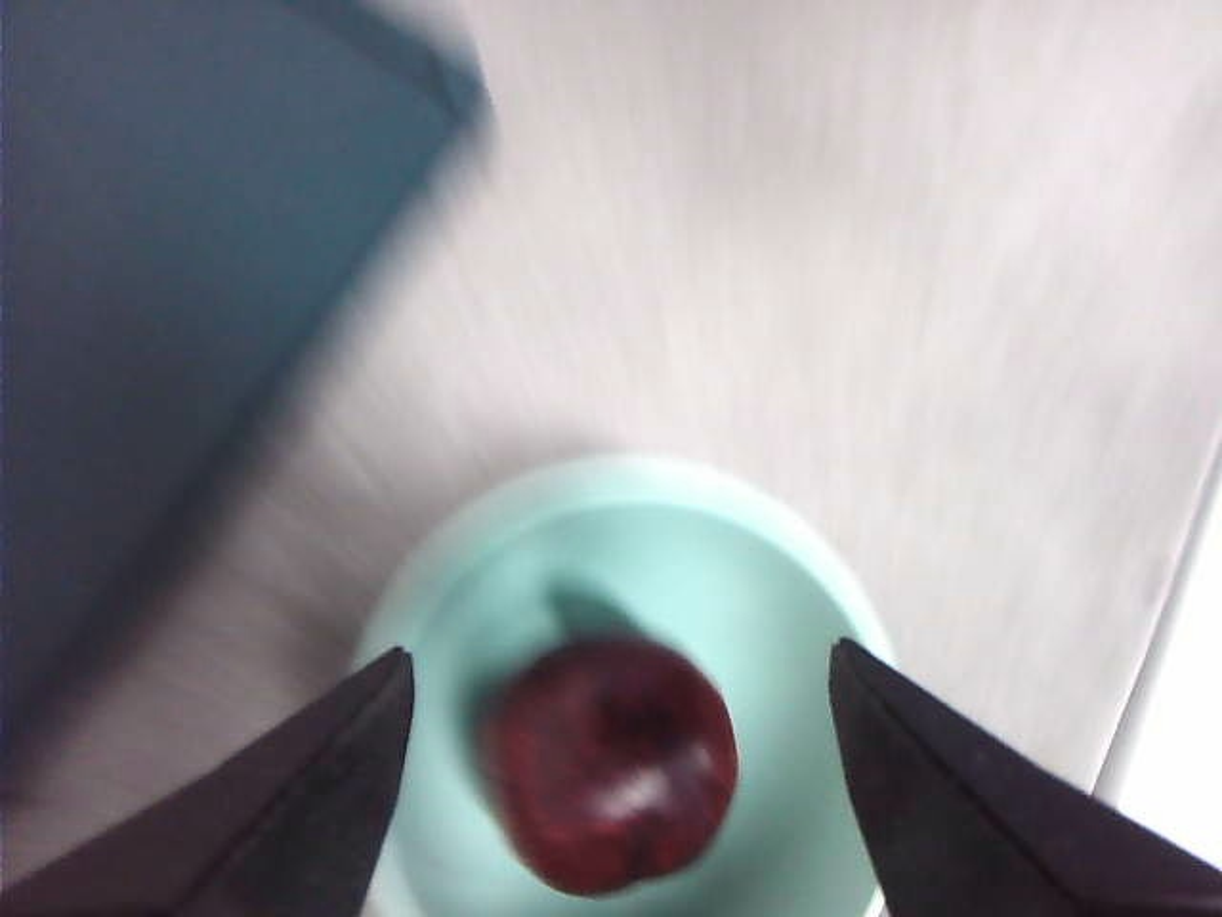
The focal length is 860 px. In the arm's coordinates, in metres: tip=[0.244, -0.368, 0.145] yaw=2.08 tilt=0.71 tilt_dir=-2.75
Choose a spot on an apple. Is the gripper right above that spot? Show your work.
Apple: at (608, 755)
Where the gripper would land: (601, 704)
Gap right in the picture ~ 0.001 m
Gap up in the picture ~ -0.011 m
Picture right, in the arm's axes = (cos(yaw), sin(yaw)) = (cos(2.08), sin(2.08)) = (-0.487, 0.873)
Picture up, in the arm's axes = (-sin(yaw), cos(yaw)) = (-0.873, -0.487)
Move = gap right * picture right + gap up * picture up = 0.001 * (-0.487, 0.873) + (-0.011) * (-0.873, -0.487) = (0.009, 0.006) m
New position = tip + move = (0.244, -0.368) + (0.009, 0.006) = (0.253, -0.362) m
Distance to move = sqrt(0.009**2 + 0.006**2) = 0.011 m
Lined up (within 0.02 m)? 0.011 < 0.02, so yes
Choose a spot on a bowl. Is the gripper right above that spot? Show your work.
Bowl: at (680, 545)
Where the gripper would land: (601, 704)
Gap right in the picture ~ 0.024 m
Gap up in the picture ~ 0.046 m
Picture right, in the arm's axes = (cos(yaw), sin(yaw)) = (cos(2.08), sin(2.08)) = (-0.487, 0.873)
Picture up, in the arm's axes = (-sin(yaw), cos(yaw)) = (-0.873, -0.487)
Move = gap right * picture right + gap up * picture up = 0.024 * (-0.487, 0.873) + 0.046 * (-0.873, -0.487) = (-0.052, -0.001) m
New position = tip + move = (0.244, -0.368) + (-0.052, -0.001) = (0.192, -0.369) m
Distance to move = sqrt((-0.052)**2 + (-0.001)**2) = 0.052 m
Lined up (within 0.02 m)? 0.052 >= 0.02, so no
